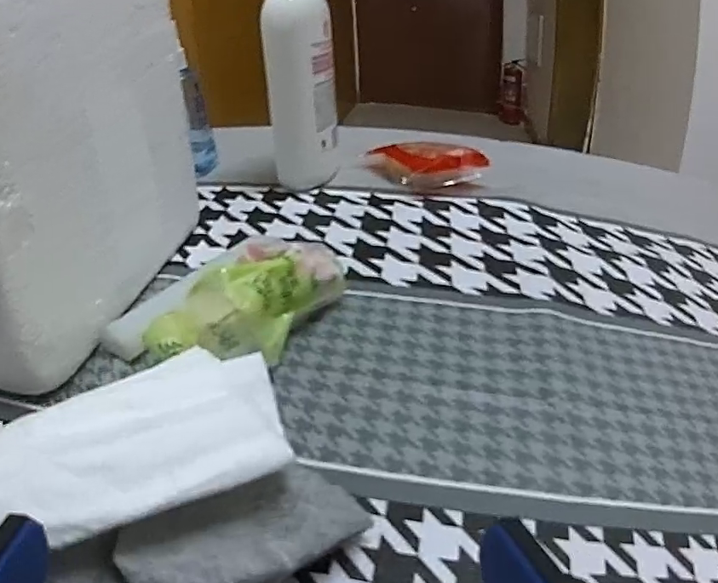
**Could you figure out which of pixel <307, 5> and the grey cloth @ <226, 557> is farther away?**
Pixel <307, 5>.

**Could you figure out which of pixel <199, 21> and pixel <540, 510> is farther away?**
Pixel <199, 21>.

**Could you figure out which of pixel <238, 84> and pixel <89, 209> is farther away?**
Pixel <238, 84>.

**Could you figure out which of pixel <388, 5> and pixel <469, 450> is farther away?**
Pixel <388, 5>.

